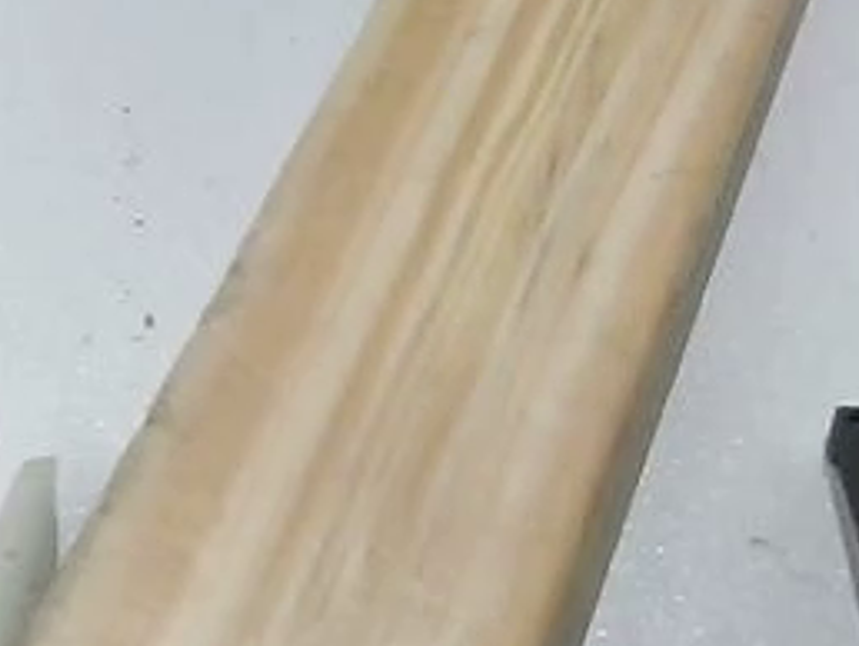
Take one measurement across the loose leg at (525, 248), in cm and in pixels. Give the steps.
Actual size: about 4.3 cm
Edges: (298, 147), (688, 320)
Size in the image = sqrt((688 - 298)^2 + (320 - 147)^2) = 427 px
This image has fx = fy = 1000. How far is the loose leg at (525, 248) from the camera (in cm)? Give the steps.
Distance from the camera = focal length * actual size / size in the image = 1000 * 4.3 / 427 = 10.1 cm
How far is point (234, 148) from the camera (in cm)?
12.8
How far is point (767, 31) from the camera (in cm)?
10.6
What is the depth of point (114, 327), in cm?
12.3
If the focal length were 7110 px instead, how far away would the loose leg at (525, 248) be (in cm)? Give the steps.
Distance from the camera = focal length * actual size / size in the image = 7110 * 4.3 / 427 = 71.6 cm
